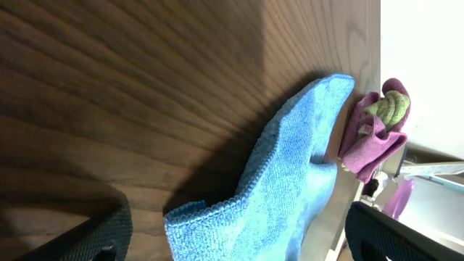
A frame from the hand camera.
1. Please estimate how far the blue cloth seen at (216, 238) lies ahead of the gripper tips along its pointing axis. [centimeters]
1.7
2. Tell me if the tool tip is pointed at the blue cloth seen at (216, 238) with no more than 2 cm of miss.
no
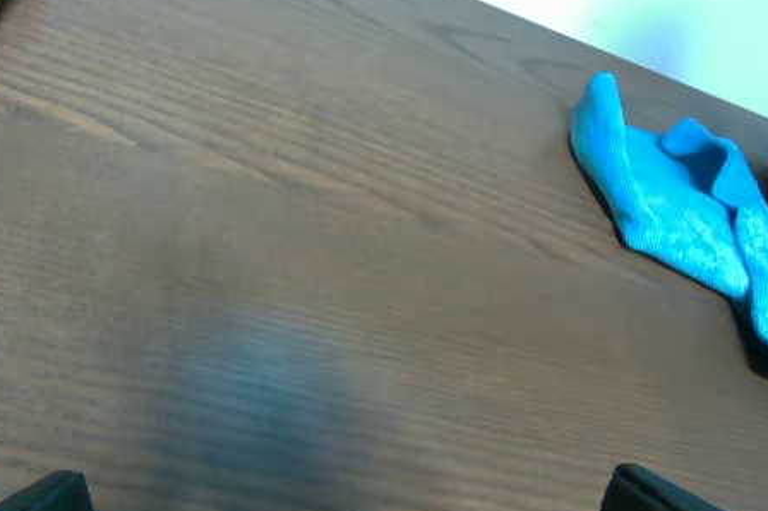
3. Please estimate how far the blue cloth seen at (672, 179) lies ahead of the gripper tips along its pointing axis. [centimeters]
36.2
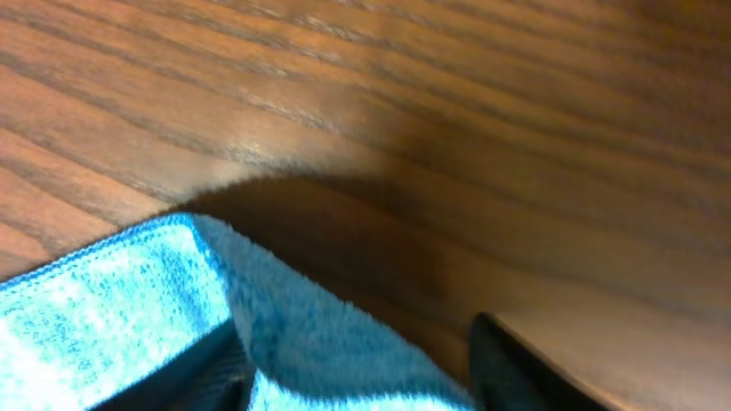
4. Please estimate how far the blue cloth seen at (107, 313) lies ahead of the gripper tips along its pointing axis. [centimeters]
1.8
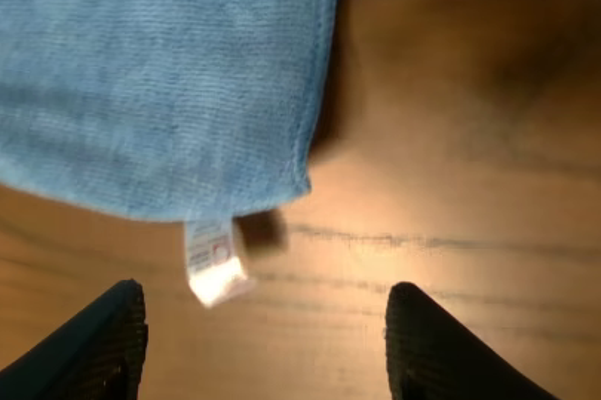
5. Please estimate how far the blue cloth seen at (64, 27) lies ahead of the gripper tips along its pointing axis. [centimeters]
11.6
